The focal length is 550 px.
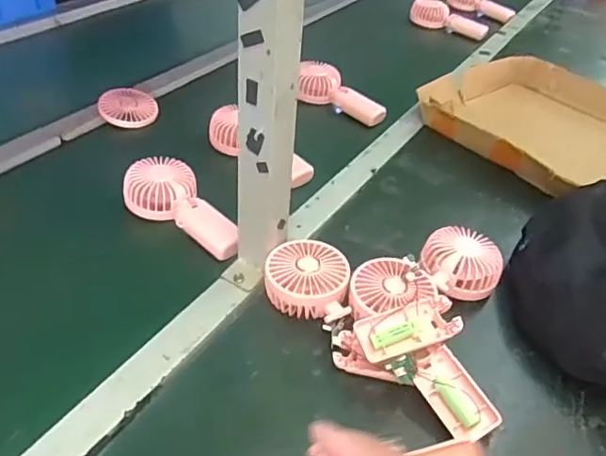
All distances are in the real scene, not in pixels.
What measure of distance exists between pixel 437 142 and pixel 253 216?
0.41 meters

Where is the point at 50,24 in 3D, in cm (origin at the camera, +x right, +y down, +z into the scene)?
(-55.0, -44.4, 119.3)

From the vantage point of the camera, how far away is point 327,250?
600 mm

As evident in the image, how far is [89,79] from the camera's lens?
51.47 inches

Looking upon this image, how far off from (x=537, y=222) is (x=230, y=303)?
36.8 centimetres

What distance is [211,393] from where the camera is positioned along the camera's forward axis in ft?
1.64

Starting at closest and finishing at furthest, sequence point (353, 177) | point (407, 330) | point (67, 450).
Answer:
point (67, 450)
point (407, 330)
point (353, 177)

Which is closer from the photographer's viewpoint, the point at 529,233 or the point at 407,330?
the point at 407,330

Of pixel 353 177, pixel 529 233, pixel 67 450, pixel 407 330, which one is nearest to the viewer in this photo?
pixel 67 450

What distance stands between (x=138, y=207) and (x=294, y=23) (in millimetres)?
332

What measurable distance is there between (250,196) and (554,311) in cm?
32.7

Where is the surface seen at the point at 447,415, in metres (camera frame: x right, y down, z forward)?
(0.127, 0.164, 0.480)

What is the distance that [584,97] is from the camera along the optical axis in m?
0.99

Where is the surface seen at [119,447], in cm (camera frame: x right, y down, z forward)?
(-15.2, 18.2, 45.5)

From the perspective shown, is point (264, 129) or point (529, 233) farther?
point (529, 233)

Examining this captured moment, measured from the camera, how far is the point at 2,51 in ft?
3.74

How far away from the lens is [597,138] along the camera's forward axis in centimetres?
89.4

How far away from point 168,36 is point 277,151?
3.273ft

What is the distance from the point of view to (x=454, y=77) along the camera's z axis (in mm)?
966

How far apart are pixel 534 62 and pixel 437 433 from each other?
0.82 metres

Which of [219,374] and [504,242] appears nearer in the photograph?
[219,374]

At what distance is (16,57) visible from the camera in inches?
45.96

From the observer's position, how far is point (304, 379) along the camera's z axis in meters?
0.52
